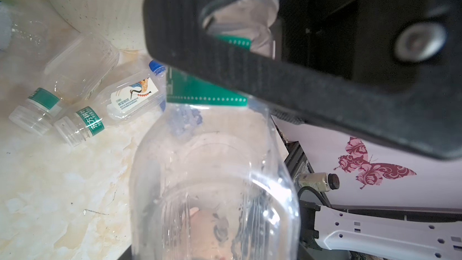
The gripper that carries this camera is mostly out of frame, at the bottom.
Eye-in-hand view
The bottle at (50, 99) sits 28.1 cm from the gripper's fingertips.
